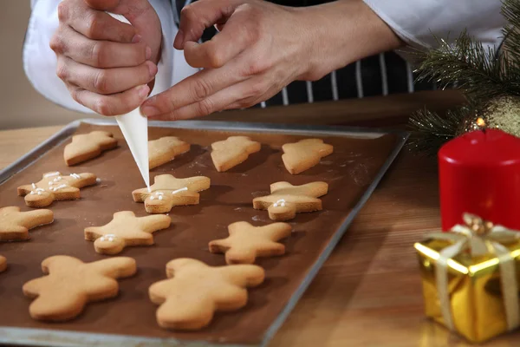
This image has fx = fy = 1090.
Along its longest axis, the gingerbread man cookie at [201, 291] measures 0.088 m.
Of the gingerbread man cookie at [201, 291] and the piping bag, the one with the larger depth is the piping bag.
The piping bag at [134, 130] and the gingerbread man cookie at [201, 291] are 0.253 m apart.
